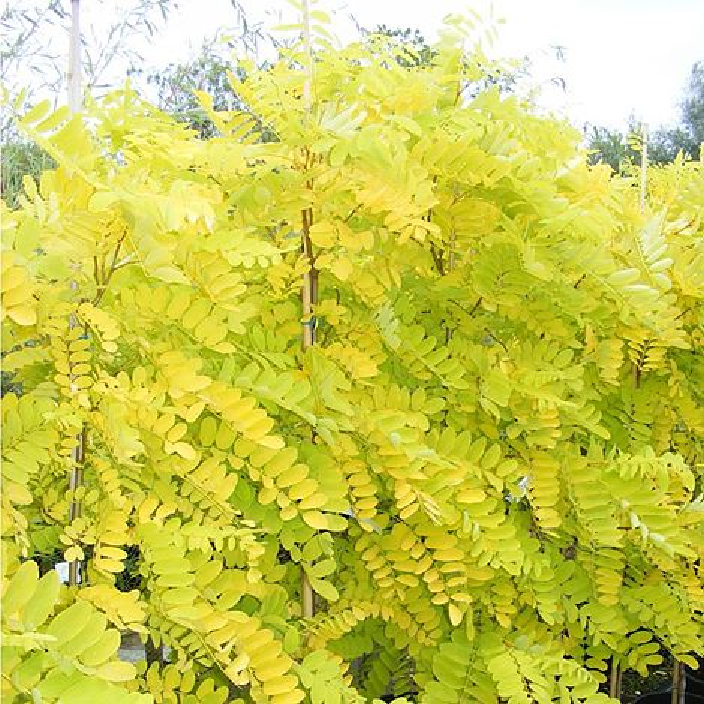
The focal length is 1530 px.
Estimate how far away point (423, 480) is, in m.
3.933
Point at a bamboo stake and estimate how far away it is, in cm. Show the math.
Pixel: (643, 168)
Edges: (643, 211), (644, 123)
Size in pixels = √((644 − 643)² + (211 − 123)²) = 88 px
Actual size ≈ 28.0 cm
Distance = focal length × actual size / size in pixels = 1530 × 28.0 / 88 = 486.8 cm
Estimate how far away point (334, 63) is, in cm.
393.7
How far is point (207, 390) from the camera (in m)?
3.633
